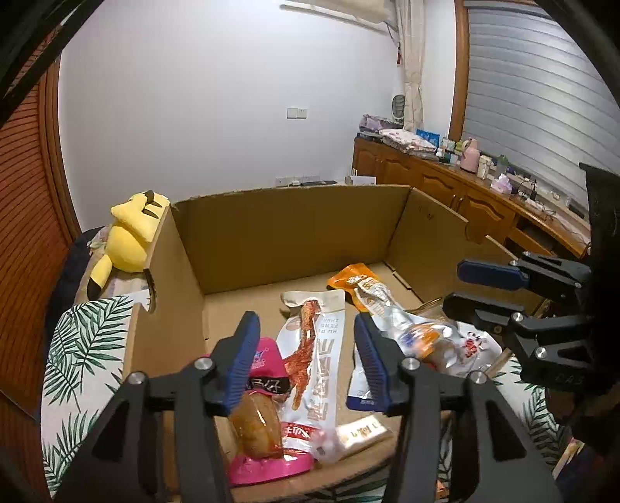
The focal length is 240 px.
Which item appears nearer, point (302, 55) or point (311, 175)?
point (302, 55)

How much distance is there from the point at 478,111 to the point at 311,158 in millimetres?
1511

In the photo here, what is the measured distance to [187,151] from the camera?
4.917 ft

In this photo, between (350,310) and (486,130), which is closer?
(350,310)

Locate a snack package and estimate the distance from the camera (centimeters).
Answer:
[314, 364], 19.2 centimeters

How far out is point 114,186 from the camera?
133.4cm

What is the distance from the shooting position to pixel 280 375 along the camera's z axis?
0.159m

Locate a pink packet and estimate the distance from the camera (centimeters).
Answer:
[267,386], 15.8 centimeters

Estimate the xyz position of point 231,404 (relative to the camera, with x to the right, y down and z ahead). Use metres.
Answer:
(-0.026, 0.051, 0.067)

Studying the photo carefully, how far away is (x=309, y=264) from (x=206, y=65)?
5.828ft

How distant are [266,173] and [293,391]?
1.938m

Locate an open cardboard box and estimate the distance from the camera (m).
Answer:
(294, 240), 0.279 m

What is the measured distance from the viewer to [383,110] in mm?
1932

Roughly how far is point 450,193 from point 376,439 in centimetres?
151.4

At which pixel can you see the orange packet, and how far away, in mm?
(354, 281), 294 mm

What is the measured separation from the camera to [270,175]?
1.924m

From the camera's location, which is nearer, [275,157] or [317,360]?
[317,360]

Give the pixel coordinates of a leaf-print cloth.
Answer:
(85, 348)

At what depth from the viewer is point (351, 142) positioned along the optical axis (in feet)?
6.670

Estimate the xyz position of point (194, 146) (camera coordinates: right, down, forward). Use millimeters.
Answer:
(-850, -834, 1499)

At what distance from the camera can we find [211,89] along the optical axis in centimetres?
130.1

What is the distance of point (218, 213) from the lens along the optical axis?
229 mm

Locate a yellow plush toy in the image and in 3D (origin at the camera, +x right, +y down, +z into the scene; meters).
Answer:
(127,236), at (-0.562, -0.065, 0.583)
